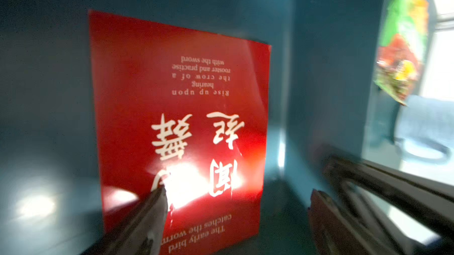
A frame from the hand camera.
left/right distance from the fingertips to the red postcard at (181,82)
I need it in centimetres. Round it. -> 3 cm to the left
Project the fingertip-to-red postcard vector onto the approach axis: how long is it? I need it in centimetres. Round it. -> 3 cm
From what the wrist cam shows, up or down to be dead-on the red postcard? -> up
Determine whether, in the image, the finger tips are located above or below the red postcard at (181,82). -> below
